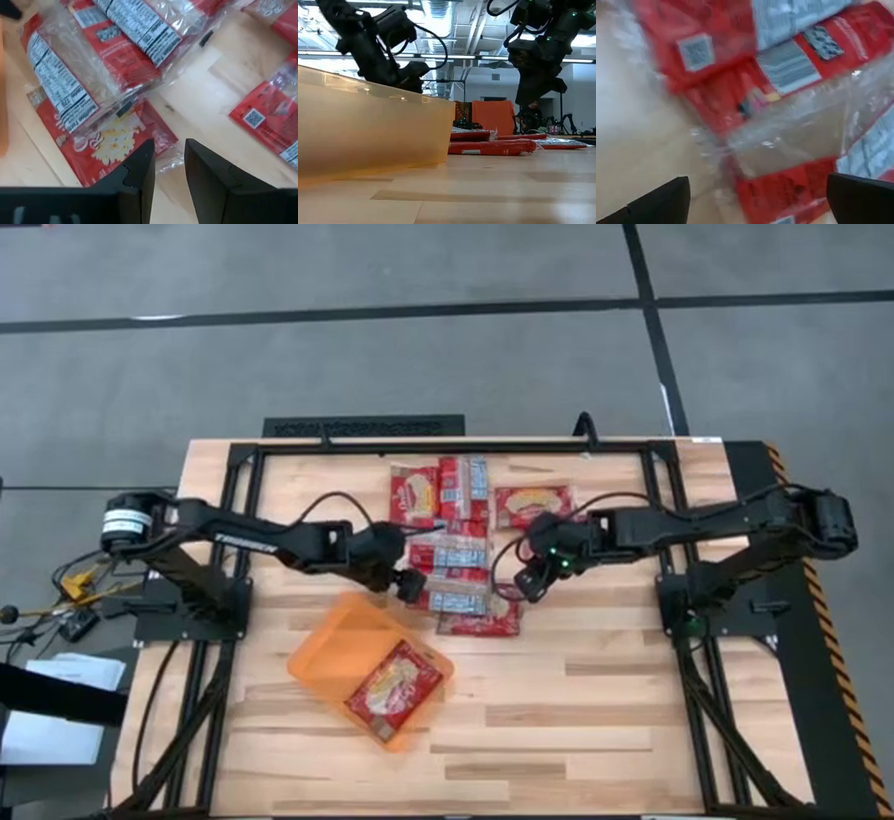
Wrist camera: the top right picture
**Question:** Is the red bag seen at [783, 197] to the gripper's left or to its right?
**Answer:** Pretty sure it's right.

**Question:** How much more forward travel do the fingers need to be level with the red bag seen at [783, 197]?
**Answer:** 1.0 centimetres.

